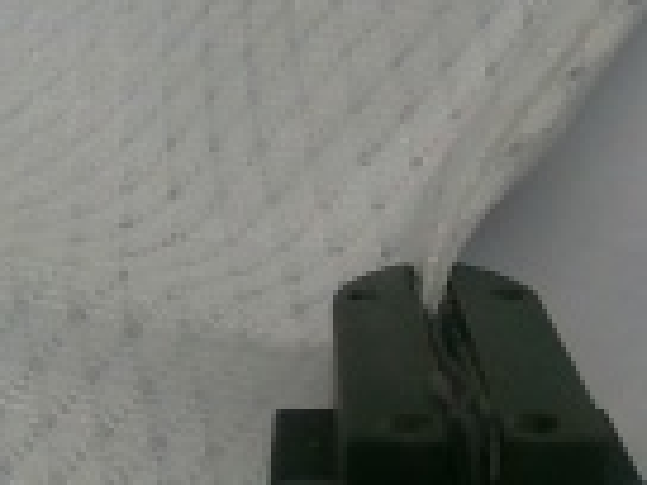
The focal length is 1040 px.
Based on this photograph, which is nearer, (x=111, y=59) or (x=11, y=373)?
(x=11, y=373)

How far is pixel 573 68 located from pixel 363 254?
0.111ft

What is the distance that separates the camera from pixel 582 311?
0.433 feet

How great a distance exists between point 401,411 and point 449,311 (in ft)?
0.08

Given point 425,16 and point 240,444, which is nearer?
point 240,444

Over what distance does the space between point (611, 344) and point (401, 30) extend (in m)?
0.05

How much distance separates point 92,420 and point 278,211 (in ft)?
0.11

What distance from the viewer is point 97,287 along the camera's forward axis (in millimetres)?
123

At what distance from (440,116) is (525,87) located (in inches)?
0.43

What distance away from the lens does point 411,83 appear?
134 millimetres

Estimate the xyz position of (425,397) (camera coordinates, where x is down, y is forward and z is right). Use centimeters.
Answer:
(1.2, 8.3, 0.8)

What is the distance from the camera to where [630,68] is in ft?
0.45

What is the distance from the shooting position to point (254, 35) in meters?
0.15

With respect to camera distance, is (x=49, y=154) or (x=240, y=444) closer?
(x=240, y=444)

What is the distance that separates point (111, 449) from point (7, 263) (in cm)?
2.8

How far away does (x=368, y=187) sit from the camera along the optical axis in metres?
0.13

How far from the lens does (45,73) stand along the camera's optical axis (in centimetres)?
15.2

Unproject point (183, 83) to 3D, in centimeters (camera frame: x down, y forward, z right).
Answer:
(-2.2, 14.5, -1.9)

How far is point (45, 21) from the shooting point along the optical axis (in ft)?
0.52

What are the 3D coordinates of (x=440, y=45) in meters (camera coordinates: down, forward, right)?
(-0.025, 0.135, 0.015)

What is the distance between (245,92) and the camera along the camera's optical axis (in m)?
0.14
